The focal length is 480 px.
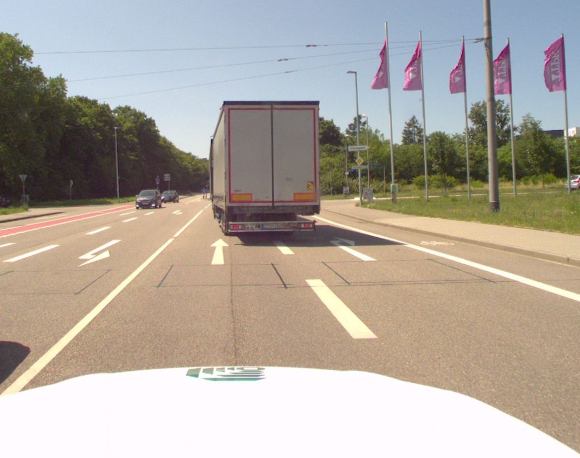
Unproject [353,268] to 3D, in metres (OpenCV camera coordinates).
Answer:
(1.05, 0.67, 9.02)

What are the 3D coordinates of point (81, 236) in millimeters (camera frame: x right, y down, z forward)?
(-6688, 270, 14713)

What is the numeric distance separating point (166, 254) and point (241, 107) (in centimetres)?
420

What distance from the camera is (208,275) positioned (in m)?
8.28

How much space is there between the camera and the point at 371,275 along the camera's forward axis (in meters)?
8.37

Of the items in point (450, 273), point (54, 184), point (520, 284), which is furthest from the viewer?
point (54, 184)

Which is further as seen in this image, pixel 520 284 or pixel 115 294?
pixel 520 284

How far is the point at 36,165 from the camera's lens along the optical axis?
56457 mm

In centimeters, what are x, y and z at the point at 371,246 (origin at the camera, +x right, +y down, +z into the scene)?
(187, 38, 1239)

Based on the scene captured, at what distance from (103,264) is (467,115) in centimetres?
3401

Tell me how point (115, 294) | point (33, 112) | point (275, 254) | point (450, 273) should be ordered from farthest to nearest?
point (33, 112)
point (275, 254)
point (450, 273)
point (115, 294)

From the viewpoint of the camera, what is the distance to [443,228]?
52.7 feet

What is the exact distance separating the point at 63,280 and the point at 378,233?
404 inches

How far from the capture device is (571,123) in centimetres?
3893

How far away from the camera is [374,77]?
33.2 metres

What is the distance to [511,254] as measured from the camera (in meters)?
10.8

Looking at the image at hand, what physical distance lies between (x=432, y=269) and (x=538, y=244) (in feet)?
12.7

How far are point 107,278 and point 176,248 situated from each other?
3.91 meters

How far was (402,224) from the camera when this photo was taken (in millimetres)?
18565

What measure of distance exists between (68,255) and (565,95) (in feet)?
128

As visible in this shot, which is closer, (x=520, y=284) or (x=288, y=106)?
(x=520, y=284)

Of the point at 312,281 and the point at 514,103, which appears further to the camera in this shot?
the point at 514,103

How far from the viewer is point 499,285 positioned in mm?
7640
